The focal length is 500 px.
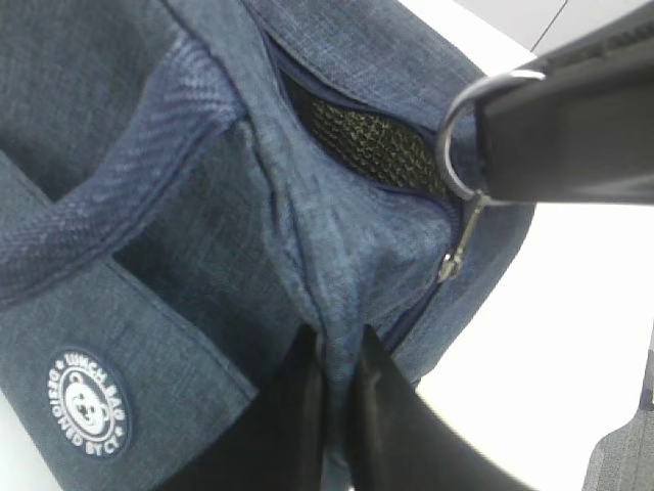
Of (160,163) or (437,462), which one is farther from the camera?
(160,163)

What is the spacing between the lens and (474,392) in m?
0.297

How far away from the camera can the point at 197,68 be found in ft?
0.306

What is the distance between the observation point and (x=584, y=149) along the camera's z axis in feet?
0.382

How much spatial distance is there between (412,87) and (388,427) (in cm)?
10.9

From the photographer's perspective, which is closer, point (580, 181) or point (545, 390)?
point (580, 181)

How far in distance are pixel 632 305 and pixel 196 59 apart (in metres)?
0.401

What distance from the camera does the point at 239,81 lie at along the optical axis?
97 millimetres

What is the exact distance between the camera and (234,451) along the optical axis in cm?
7.1

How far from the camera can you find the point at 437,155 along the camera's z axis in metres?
0.137

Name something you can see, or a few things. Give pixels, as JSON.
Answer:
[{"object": "round white logo", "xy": [90, 402]}]

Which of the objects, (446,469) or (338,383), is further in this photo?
(338,383)

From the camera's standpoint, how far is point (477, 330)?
326 millimetres

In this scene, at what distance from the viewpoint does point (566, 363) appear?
1.092 ft

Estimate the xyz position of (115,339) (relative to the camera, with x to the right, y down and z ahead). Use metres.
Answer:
(-0.058, 0.030, 0.140)

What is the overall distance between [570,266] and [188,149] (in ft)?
1.213

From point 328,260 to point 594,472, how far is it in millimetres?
289

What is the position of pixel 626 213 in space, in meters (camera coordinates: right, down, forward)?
(0.273, -0.014, 0.461)
